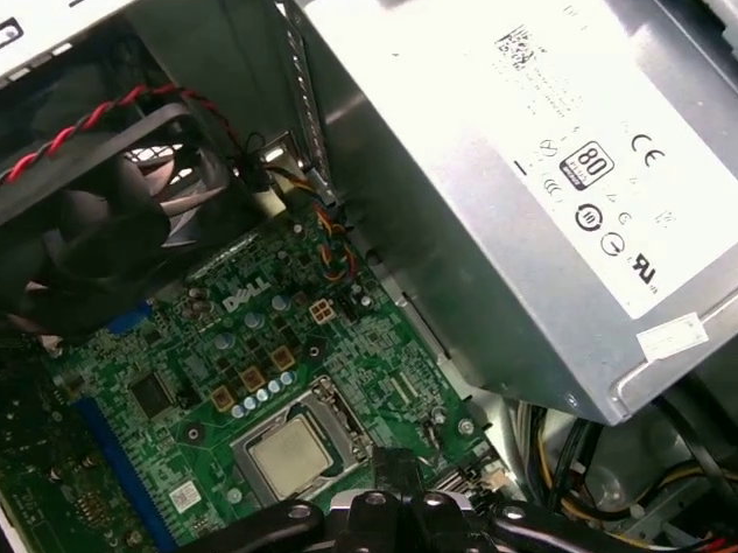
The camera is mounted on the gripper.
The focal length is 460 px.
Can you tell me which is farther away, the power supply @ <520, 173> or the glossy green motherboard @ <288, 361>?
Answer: the glossy green motherboard
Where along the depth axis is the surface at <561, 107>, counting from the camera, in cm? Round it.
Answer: about 12 cm
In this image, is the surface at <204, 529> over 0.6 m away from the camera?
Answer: no
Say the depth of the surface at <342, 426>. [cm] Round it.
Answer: about 23 cm
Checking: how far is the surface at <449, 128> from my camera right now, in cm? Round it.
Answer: about 11 cm
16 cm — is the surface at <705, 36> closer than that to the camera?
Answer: yes
